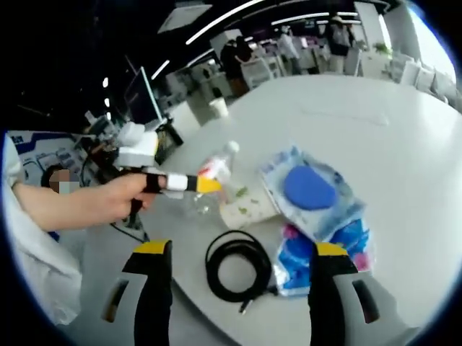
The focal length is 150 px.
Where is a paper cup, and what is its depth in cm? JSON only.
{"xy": [253, 208], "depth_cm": 21.7}
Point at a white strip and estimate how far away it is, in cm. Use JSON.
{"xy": [167, 61], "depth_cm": 351.3}
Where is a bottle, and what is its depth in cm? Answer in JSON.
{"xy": [217, 167], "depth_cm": 29.0}
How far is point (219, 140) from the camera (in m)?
0.525
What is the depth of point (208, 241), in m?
0.263
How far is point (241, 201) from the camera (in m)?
0.225
